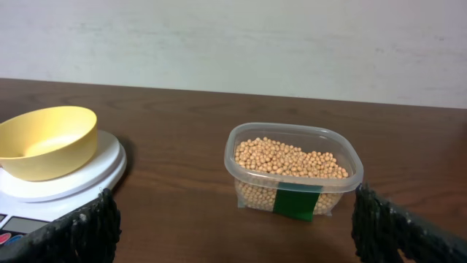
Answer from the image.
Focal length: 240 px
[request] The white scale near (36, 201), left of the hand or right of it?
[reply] Left.
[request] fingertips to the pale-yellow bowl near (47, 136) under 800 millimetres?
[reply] Yes.
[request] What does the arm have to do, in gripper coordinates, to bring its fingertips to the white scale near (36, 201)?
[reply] 222 millimetres left, then 113 millimetres down, then 135 millimetres forward.
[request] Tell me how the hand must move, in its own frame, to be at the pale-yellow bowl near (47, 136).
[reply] 259 millimetres left, then 73 millimetres down, then 222 millimetres forward.
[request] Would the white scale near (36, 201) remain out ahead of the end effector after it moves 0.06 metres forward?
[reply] Yes.
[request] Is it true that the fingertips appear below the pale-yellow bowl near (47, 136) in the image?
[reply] Yes.
